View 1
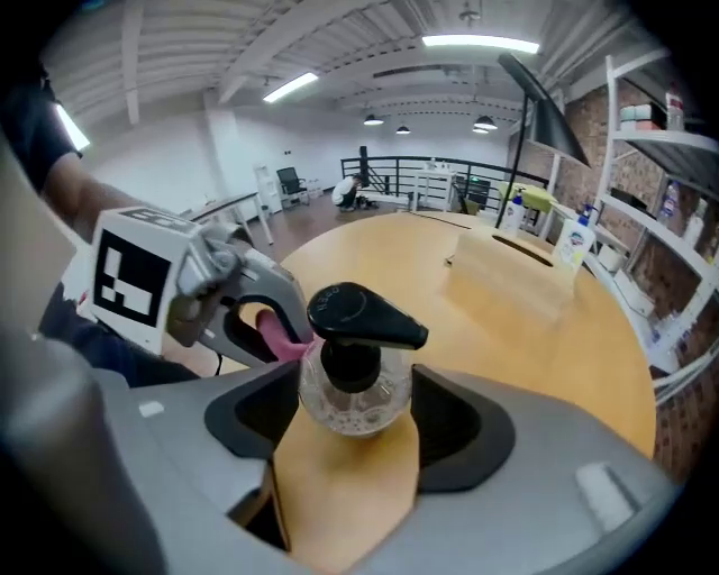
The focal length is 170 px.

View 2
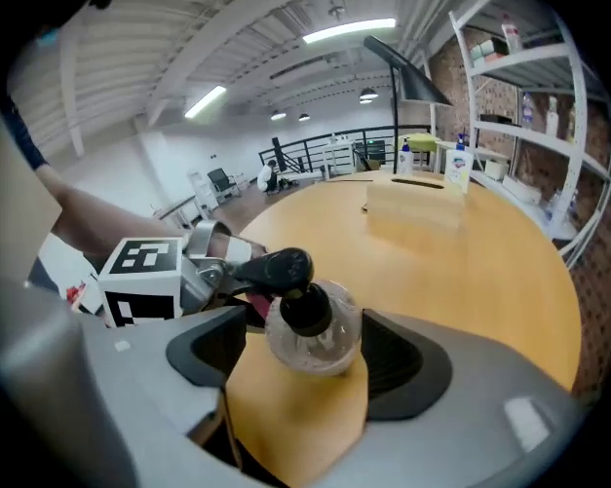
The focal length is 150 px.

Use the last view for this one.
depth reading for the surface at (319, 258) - 0.3 metres
